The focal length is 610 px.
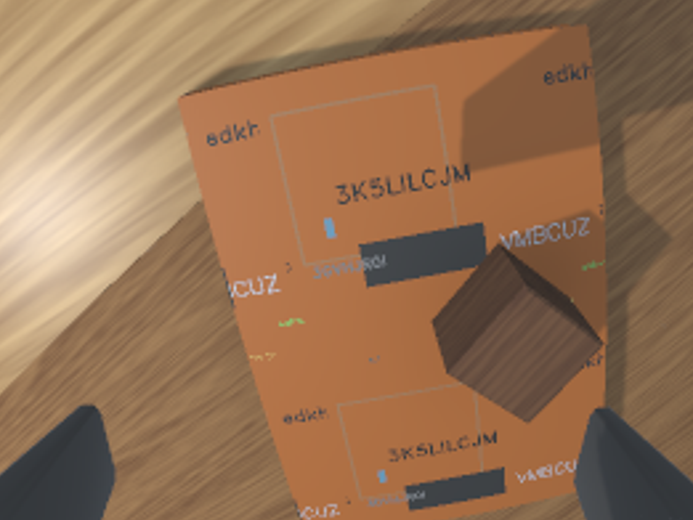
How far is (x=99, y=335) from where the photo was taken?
0.700ft

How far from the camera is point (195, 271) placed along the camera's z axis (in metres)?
0.204

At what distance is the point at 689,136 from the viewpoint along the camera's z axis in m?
0.188

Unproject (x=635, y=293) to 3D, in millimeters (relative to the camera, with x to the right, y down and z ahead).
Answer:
(108, 13, 210)

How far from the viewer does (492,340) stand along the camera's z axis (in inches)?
6.28

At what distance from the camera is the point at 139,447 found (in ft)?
0.766

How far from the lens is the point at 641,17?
17.2 cm

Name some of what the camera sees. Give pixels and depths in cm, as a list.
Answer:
- block [513, 335]: 15.9 cm
- book [386, 245]: 18.4 cm

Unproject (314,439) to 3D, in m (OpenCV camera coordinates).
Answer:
(-0.011, 0.064, 0.212)

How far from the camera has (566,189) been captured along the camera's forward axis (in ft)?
0.584

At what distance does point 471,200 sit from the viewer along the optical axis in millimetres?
179
